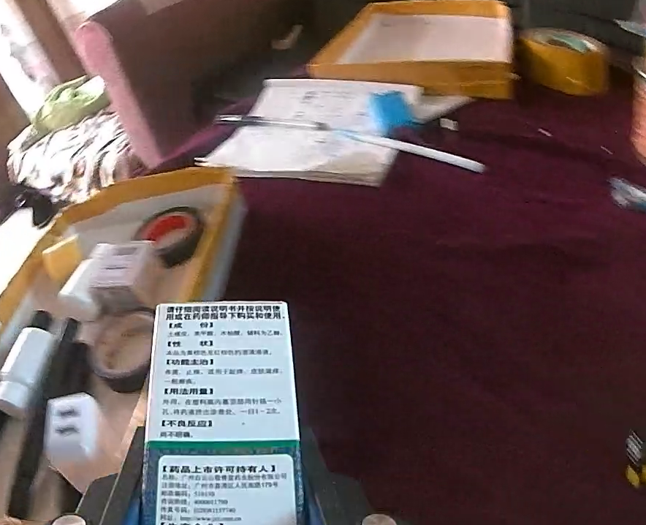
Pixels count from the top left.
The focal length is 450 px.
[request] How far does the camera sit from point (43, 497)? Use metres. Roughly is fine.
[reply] Approximately 0.20 metres.
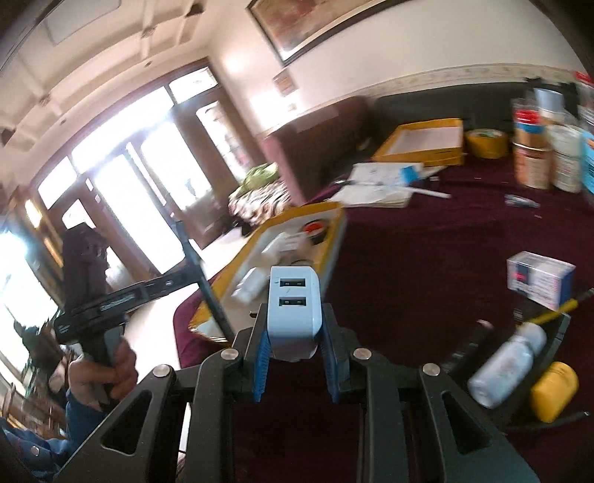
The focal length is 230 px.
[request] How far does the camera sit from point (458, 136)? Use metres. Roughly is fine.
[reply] Approximately 0.49 metres.
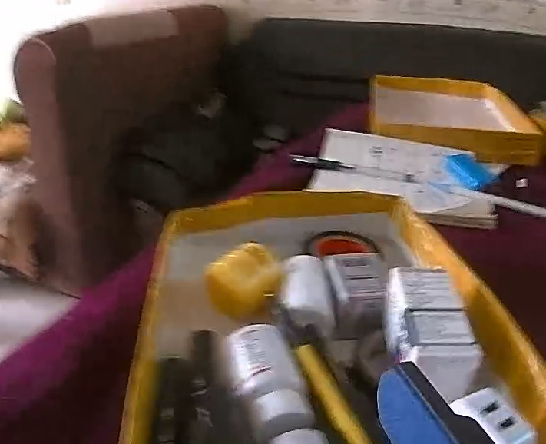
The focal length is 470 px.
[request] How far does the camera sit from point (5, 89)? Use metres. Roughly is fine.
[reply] Approximately 2.59 metres.
